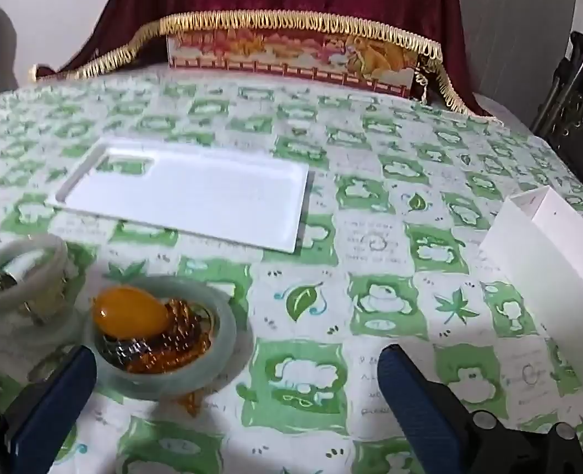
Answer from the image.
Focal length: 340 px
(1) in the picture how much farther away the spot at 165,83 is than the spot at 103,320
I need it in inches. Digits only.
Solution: 10.7
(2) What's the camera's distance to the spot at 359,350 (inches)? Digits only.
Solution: 6.1
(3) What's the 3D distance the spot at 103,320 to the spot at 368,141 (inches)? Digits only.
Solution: 11.2
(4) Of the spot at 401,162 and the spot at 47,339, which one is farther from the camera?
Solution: spot at 401,162
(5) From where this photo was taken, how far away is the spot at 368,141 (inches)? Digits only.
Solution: 12.7
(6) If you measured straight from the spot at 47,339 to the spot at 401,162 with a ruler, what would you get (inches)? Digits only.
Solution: 11.9
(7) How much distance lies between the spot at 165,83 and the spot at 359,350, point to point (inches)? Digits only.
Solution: 15.8
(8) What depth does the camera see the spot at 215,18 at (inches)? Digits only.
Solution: 16.7
